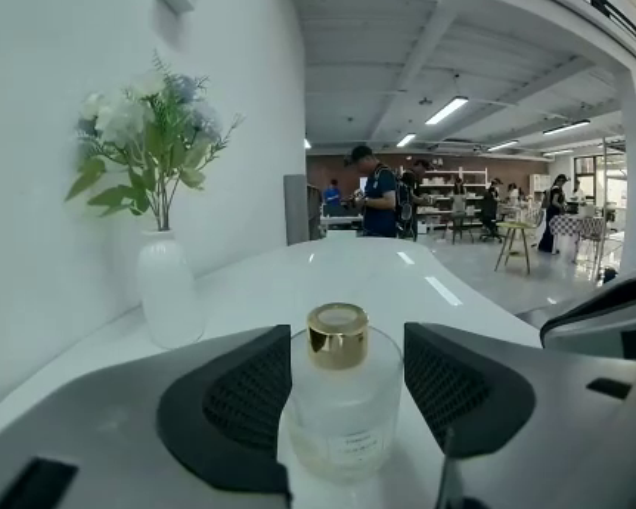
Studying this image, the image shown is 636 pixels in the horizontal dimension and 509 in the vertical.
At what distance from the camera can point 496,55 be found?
4.752ft

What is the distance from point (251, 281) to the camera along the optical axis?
0.425 meters

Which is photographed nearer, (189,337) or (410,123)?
(189,337)

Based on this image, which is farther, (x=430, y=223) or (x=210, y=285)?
(x=430, y=223)

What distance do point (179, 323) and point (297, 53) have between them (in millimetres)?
2087

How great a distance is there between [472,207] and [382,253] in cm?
442.2

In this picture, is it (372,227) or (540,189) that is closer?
(372,227)

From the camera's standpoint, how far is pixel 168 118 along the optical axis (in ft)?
0.624

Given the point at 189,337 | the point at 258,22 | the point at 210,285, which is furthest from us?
the point at 258,22

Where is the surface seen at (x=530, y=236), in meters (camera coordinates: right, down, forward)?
(4.337, -0.204, 3.415)

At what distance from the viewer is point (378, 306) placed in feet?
0.999

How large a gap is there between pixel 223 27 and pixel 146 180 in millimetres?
581

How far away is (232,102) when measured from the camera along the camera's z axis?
1.841ft

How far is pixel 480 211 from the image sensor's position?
3681 mm

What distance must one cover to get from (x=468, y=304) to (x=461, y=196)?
4.435 m

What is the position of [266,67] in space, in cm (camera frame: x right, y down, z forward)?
(-25.8, -82.1, 78.6)

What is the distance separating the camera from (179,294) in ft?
0.730

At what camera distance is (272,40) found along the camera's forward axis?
80.0 centimetres

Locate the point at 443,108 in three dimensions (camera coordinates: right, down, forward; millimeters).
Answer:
(1836, -2138, 2539)

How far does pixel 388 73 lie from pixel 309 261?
3.050 m

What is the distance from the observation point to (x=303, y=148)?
6.276 ft

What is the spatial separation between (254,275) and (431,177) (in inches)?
172.52

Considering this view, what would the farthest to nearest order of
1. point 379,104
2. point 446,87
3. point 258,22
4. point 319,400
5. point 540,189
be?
1. point 540,189
2. point 379,104
3. point 446,87
4. point 258,22
5. point 319,400
